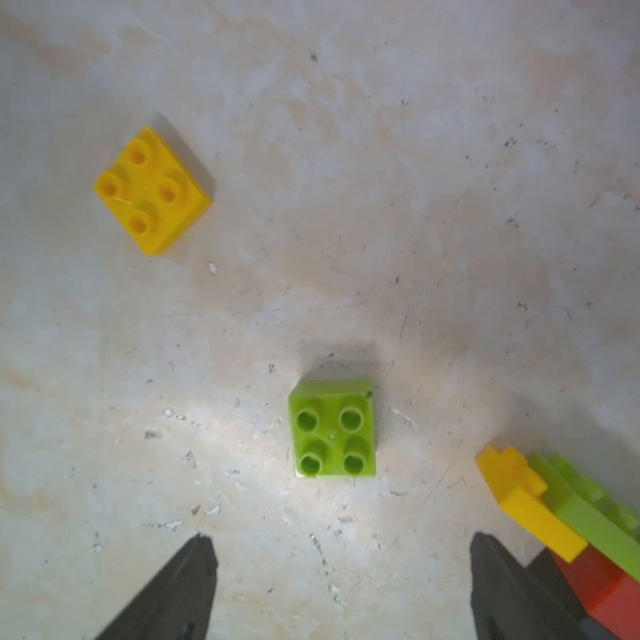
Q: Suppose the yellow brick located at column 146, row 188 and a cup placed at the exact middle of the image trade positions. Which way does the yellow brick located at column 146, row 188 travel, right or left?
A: right
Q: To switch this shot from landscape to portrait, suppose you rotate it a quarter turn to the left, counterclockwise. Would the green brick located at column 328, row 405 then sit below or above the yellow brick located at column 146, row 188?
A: above
